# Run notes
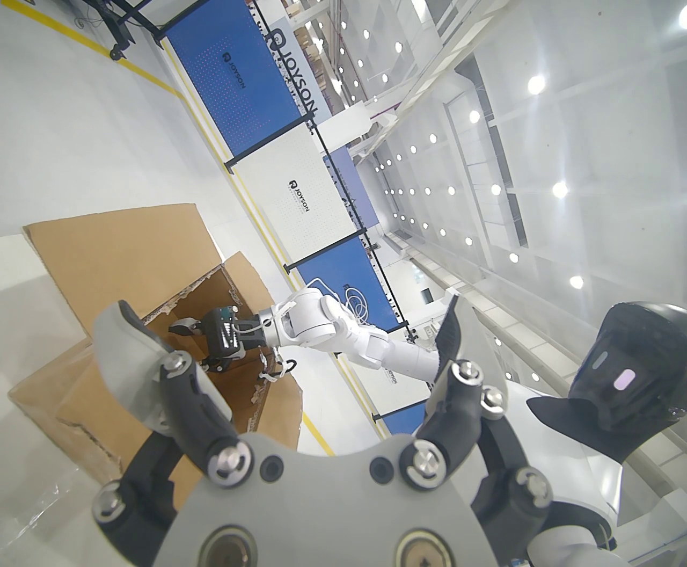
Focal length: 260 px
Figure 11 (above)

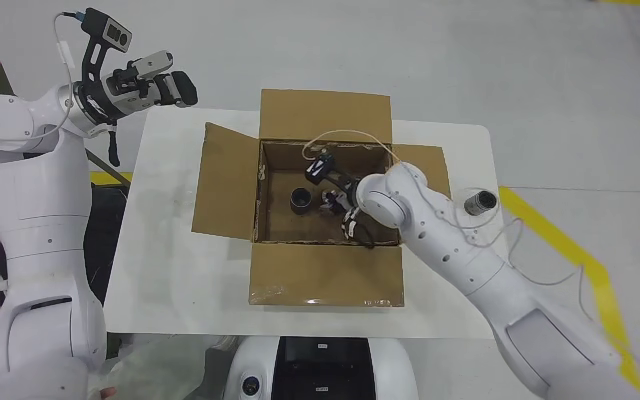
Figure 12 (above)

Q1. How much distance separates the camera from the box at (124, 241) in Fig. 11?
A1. About 28 centimeters from the camera.

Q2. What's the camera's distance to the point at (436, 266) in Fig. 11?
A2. Its depth is about 800 centimeters.

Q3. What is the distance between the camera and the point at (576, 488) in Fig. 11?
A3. Approximately 33 centimeters.

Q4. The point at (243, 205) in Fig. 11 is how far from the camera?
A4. 295 centimeters from the camera.

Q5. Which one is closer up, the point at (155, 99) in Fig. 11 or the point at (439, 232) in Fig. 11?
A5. The nearer one is the point at (155, 99) in Fig. 11.

